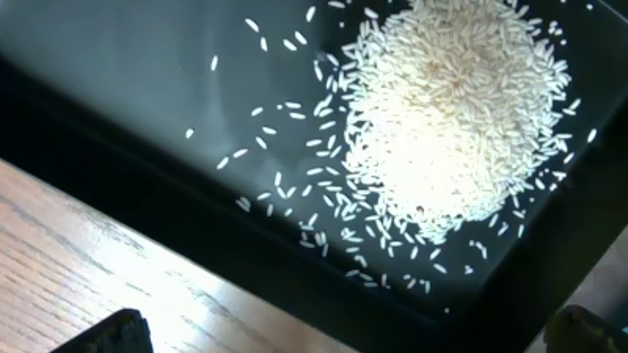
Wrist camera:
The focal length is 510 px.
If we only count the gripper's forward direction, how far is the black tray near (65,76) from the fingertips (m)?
0.133
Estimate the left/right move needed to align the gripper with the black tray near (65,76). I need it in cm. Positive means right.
-11.7
